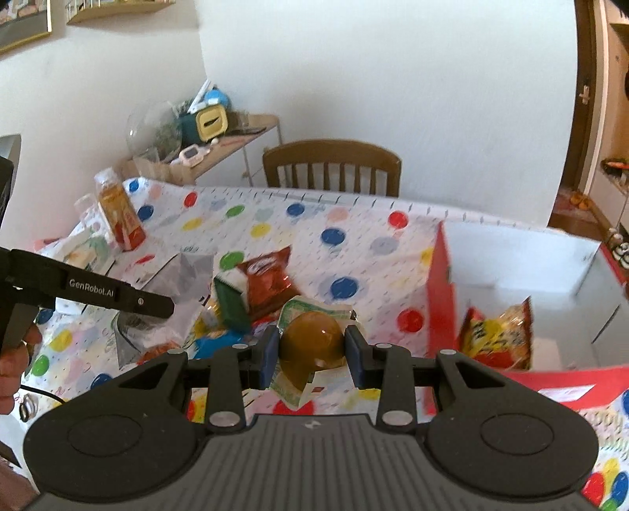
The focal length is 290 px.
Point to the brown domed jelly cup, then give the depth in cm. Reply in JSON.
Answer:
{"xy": [313, 346], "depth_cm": 12.4}

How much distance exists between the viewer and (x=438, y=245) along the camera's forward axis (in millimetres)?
326

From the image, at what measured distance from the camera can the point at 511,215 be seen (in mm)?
1062

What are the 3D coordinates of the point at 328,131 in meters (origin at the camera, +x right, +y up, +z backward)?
(0.069, 0.546, -1.129)

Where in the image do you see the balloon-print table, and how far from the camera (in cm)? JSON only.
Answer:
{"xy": [354, 220], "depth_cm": 53.2}

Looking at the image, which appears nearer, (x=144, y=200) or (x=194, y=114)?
(x=144, y=200)

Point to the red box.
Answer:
[440,298]

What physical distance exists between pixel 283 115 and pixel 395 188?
64.6cm

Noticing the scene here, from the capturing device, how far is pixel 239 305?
1.244 feet

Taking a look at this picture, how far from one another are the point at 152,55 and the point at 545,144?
155.9cm

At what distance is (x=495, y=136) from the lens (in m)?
0.891

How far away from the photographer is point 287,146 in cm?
85.8

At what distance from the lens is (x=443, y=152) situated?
40.18 inches

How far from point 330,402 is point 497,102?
112.6cm

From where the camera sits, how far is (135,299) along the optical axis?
17.1 cm

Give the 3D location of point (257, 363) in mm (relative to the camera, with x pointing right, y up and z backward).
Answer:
(-18, -33, -91)

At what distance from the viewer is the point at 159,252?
0.522 m

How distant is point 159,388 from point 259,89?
1301 mm

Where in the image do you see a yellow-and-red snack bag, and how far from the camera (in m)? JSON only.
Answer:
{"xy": [497, 338], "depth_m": 0.246}

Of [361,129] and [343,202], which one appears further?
[361,129]

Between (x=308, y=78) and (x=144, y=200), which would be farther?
(x=308, y=78)
